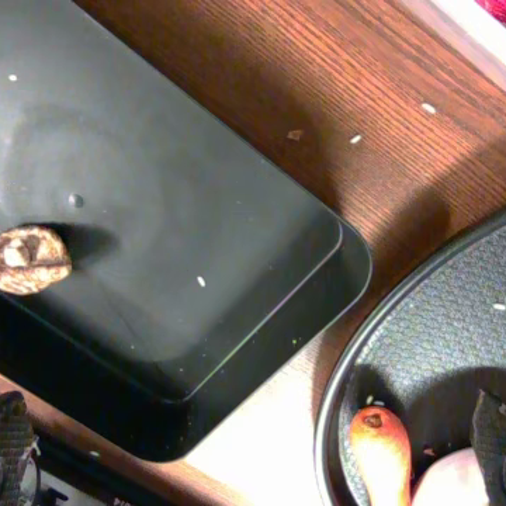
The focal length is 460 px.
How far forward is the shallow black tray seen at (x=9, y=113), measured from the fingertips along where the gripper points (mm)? 164 mm from the fingertips.
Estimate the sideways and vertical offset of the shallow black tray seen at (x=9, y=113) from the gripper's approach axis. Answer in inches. Move the gripper 4.9 in left and 1.4 in up.
